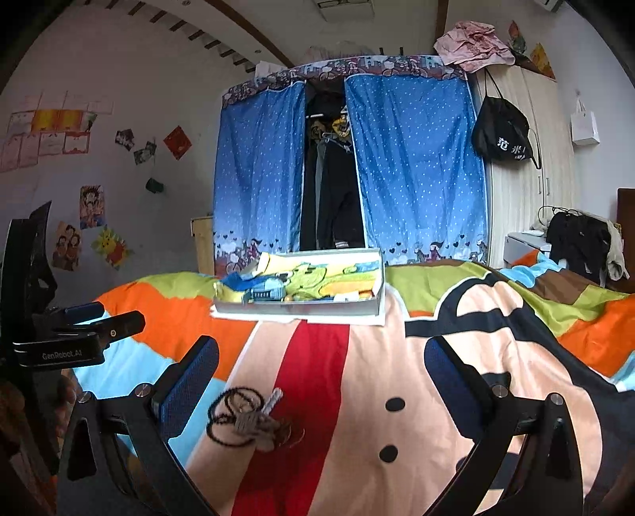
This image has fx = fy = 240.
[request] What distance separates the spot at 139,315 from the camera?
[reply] about 158 millimetres
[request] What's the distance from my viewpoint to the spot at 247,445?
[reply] about 256 millimetres
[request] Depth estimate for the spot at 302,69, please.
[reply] about 1104 millimetres
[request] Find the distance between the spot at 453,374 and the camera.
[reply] about 76 millimetres
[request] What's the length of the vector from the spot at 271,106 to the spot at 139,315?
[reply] about 1476 millimetres
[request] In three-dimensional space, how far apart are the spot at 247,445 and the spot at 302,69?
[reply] about 1666 millimetres
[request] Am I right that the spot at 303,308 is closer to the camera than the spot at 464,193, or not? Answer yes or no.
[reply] yes
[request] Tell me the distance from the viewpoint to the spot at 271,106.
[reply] about 1224 millimetres
